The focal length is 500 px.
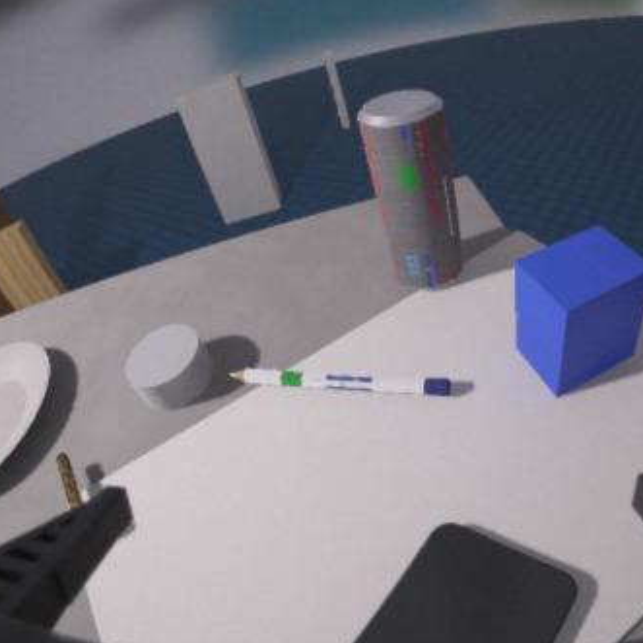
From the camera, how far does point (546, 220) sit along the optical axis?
5.806 feet

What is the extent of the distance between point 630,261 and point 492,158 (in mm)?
2215

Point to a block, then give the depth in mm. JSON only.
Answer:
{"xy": [579, 307], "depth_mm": 218}

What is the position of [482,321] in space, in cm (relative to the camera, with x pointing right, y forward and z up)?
(10.6, 32.0, 0.0)

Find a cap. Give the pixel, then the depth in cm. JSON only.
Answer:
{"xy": [169, 368], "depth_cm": 33.4}

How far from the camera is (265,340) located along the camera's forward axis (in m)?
0.369

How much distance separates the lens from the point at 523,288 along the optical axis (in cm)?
25.4

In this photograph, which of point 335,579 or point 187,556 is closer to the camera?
point 335,579

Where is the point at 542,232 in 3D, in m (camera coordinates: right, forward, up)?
(0.819, 1.726, 0.332)

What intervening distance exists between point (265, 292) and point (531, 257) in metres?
0.226

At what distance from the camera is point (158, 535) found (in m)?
0.269

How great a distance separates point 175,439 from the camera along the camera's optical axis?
319 millimetres

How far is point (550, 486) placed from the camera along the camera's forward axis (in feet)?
0.744

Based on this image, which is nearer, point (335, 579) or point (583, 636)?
point (583, 636)

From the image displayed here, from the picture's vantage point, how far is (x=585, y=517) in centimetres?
20.9

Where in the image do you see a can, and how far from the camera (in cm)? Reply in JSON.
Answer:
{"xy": [414, 185], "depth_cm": 29.5}

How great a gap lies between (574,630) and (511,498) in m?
0.075

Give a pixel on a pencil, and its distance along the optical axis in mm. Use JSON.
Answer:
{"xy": [348, 383], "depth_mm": 303}

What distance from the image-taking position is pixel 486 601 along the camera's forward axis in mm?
190

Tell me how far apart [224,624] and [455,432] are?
6.36 inches

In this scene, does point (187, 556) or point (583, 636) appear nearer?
point (583, 636)
